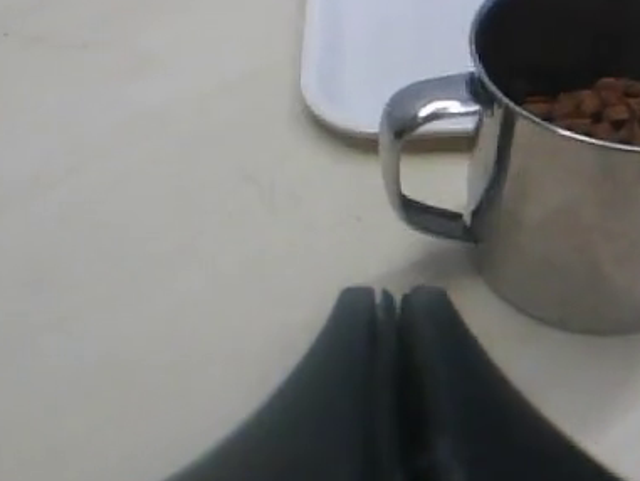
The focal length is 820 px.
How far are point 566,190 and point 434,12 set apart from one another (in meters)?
0.17

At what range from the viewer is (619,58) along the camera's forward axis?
0.814 ft

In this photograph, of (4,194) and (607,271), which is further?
(4,194)

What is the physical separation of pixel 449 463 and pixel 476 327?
7.05 inches

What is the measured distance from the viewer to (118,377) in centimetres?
24.6

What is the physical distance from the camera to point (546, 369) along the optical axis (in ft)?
0.78

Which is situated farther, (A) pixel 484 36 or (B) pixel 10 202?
(B) pixel 10 202

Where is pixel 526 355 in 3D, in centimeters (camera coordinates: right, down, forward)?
(6.0, 3.3, 23.9)

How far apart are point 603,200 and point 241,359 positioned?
112 millimetres

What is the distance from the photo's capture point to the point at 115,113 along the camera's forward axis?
0.32 m

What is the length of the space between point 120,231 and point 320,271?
69mm

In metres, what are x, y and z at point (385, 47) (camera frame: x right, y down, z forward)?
(0.027, -0.080, 0.338)

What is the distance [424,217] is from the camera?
0.803 feet

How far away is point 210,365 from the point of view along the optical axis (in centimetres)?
24.6

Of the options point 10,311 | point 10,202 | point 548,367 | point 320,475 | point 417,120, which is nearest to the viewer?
point 320,475

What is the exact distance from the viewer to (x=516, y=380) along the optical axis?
235mm

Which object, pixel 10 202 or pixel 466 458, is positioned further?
pixel 10 202

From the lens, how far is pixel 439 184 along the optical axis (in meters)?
0.29

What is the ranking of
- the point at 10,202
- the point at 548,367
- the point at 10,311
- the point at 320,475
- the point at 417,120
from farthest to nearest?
the point at 10,202
the point at 10,311
the point at 548,367
the point at 417,120
the point at 320,475

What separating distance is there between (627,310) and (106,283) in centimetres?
15.8

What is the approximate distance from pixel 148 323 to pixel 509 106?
127mm

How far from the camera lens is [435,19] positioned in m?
0.35

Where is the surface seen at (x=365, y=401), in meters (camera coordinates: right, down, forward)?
(0.005, 0.016, 0.085)
